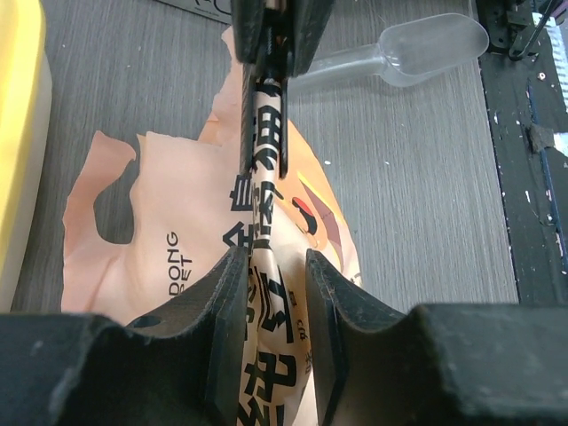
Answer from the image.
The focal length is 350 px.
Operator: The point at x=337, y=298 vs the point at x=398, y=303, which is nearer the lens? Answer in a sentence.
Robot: From the camera's viewpoint, the closer of the point at x=337, y=298 and the point at x=398, y=303 is the point at x=337, y=298.
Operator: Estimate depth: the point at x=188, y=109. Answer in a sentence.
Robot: The estimated depth of the point at x=188, y=109 from the camera is 12.5 inches.
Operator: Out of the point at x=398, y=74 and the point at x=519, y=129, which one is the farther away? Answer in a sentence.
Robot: Seen from the camera, of the point at x=398, y=74 and the point at x=519, y=129 the further one is the point at x=519, y=129.
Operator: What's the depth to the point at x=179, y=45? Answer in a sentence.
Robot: Looking through the camera, the point at x=179, y=45 is about 13.1 inches away.
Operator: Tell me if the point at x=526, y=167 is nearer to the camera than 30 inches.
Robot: yes
